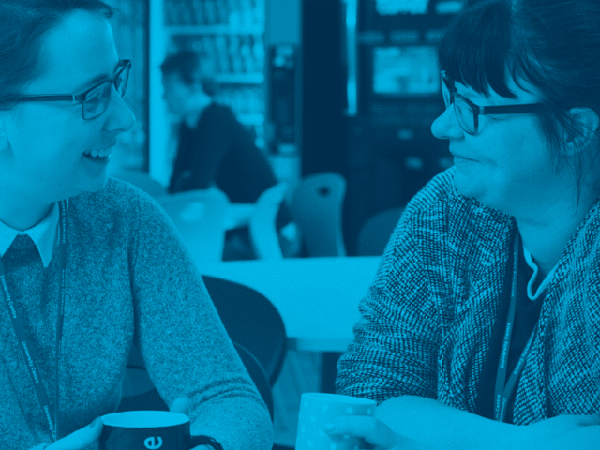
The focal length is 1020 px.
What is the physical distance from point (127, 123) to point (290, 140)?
261 inches

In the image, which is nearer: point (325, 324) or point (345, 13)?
point (325, 324)

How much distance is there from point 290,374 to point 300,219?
1918mm

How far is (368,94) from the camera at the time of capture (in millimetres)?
7523

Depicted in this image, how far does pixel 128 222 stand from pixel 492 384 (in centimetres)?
57

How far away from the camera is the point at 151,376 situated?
1469 millimetres

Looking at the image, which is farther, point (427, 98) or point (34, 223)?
point (427, 98)

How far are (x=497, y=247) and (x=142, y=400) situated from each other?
0.62m

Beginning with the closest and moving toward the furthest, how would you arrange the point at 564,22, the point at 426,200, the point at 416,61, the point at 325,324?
the point at 564,22 < the point at 426,200 < the point at 325,324 < the point at 416,61

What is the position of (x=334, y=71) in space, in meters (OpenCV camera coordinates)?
(0.26, -1.18, 7.84)

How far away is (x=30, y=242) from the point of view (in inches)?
54.4

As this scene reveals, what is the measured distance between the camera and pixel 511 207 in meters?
1.37

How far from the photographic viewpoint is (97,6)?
1.37m

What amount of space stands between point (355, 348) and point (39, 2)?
65cm

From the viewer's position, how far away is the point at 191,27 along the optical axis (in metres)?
8.31

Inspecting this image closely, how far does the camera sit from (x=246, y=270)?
108 inches

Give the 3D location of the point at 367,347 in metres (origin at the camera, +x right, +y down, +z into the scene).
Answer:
(0.10, 0.18, 1.47)

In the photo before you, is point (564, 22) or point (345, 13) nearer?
point (564, 22)

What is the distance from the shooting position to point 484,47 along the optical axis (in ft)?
4.32

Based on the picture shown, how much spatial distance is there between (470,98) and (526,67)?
0.09m

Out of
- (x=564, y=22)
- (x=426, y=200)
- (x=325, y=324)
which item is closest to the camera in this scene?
(x=564, y=22)

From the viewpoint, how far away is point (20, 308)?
54.2 inches

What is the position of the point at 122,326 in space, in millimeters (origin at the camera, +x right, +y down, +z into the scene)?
(-250, 143, 1434)
